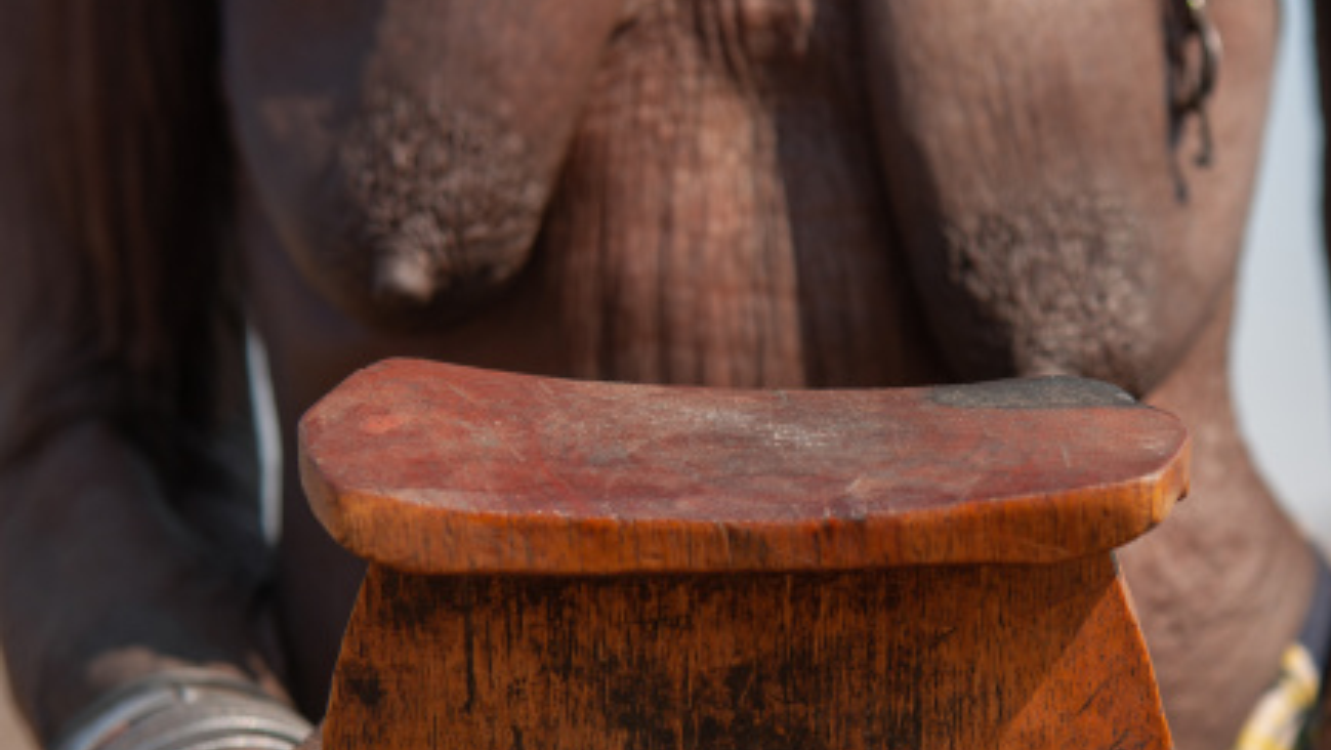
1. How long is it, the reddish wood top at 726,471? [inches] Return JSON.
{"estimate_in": 5.2}
